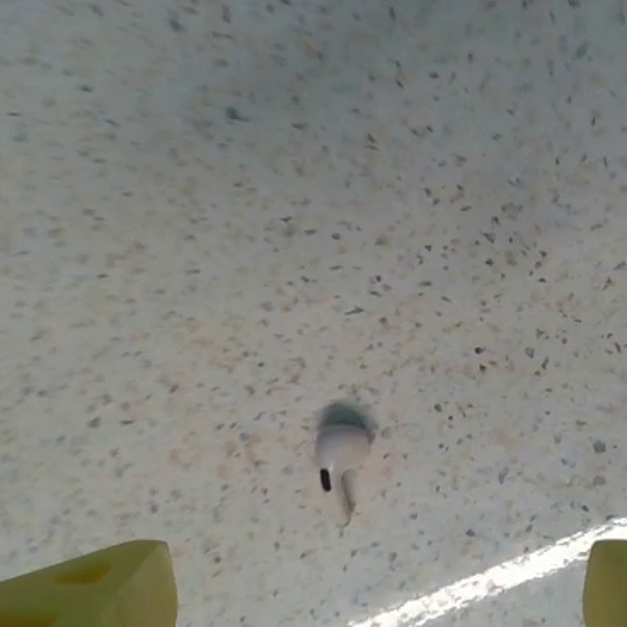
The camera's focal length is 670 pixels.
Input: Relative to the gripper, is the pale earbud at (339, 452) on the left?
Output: Yes
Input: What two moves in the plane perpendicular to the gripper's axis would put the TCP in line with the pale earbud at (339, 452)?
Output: 0.4in left, 1.9in down
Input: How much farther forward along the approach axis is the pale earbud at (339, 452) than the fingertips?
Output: About 3.6in
